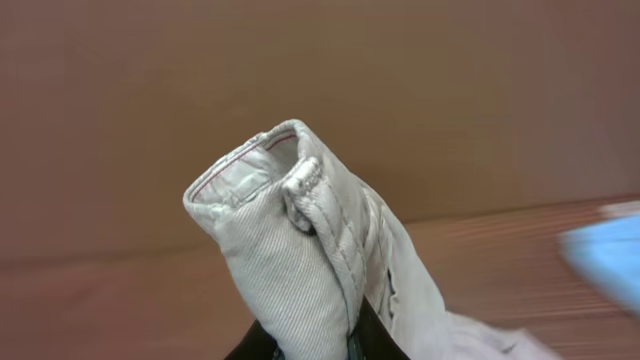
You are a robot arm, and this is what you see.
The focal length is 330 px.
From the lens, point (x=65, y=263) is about 56.0 centimetres away.
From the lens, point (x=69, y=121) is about 37.7 centimetres away.
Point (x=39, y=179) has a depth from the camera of 43.5 centimetres.
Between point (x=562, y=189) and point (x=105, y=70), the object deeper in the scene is point (x=562, y=189).
